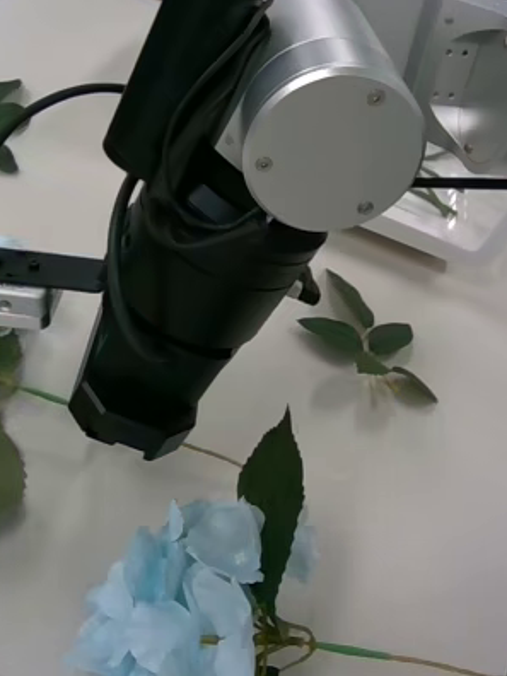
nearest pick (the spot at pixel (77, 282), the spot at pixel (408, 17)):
The spot at pixel (408, 17)
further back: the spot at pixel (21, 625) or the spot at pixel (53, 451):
The spot at pixel (53, 451)
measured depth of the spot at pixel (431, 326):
61 cm
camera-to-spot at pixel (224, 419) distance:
48 cm
